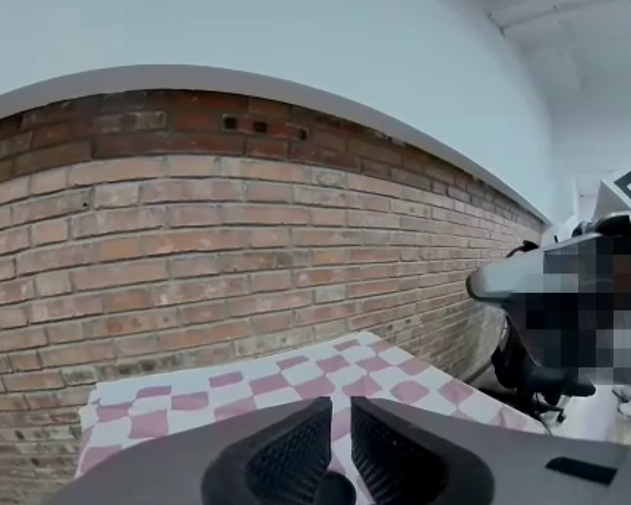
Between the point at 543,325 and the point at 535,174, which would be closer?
the point at 543,325

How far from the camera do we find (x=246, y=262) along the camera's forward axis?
557 millimetres

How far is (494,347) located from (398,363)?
1664 mm

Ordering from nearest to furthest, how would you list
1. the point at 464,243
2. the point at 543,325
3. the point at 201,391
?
the point at 543,325 < the point at 201,391 < the point at 464,243

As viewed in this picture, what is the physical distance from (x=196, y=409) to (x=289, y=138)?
0.680m

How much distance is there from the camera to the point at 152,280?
0.462 meters

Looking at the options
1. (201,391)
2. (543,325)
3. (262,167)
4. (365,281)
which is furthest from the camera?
(365,281)

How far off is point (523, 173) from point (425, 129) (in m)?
1.120

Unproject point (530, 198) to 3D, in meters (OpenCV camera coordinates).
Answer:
(1.540, -0.470, 1.192)

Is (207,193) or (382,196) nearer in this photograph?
(207,193)

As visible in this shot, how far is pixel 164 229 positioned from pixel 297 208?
332 millimetres

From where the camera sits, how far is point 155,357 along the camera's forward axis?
1.507 ft

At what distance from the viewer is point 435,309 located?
36.50 inches

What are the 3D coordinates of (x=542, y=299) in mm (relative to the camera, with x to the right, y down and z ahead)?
(157, 27, 106)

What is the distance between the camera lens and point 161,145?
0.455m

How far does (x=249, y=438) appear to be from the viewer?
0.198ft

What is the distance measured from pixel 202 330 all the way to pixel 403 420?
562mm

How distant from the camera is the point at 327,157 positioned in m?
0.637

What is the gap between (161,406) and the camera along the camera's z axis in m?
0.354

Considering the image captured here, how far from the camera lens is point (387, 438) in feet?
0.210

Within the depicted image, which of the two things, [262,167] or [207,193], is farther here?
[262,167]

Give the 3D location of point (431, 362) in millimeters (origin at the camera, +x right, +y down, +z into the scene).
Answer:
(598, 562, 957)

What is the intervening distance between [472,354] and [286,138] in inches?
65.12
